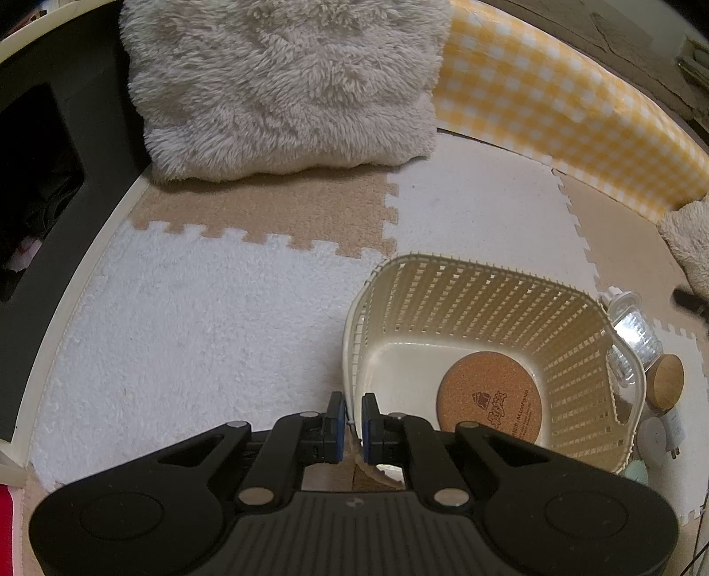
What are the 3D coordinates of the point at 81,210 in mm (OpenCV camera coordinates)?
(-294, -123, 253)

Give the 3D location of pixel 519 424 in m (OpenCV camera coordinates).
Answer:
(0.139, 0.084, 0.241)

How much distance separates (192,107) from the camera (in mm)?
244

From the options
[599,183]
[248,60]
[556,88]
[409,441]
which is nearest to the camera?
[409,441]

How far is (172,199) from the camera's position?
324 millimetres

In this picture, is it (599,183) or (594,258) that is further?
(599,183)

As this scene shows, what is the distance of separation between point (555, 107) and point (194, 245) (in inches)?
20.86

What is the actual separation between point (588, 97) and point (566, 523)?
0.555 m

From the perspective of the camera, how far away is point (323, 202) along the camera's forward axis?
342 mm

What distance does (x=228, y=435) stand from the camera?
0.082 meters

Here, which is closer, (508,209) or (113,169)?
(113,169)

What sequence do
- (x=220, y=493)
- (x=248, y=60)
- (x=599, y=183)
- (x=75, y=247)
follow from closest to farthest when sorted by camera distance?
(x=220, y=493), (x=248, y=60), (x=75, y=247), (x=599, y=183)

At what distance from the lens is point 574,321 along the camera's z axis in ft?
0.726

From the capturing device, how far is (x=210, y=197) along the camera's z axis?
1.084 feet

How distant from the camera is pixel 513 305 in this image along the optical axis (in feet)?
0.746

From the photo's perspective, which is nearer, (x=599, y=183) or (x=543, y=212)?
(x=543, y=212)

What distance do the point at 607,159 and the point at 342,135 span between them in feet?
1.589

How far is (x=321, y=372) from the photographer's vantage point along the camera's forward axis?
25.6 cm

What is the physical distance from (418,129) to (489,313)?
24.7 centimetres

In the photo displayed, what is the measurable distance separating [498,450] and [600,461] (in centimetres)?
18.6

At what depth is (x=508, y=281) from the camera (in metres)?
0.208

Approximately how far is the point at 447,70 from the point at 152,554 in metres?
0.532

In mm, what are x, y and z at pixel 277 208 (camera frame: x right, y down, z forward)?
(-80, -122, 332)
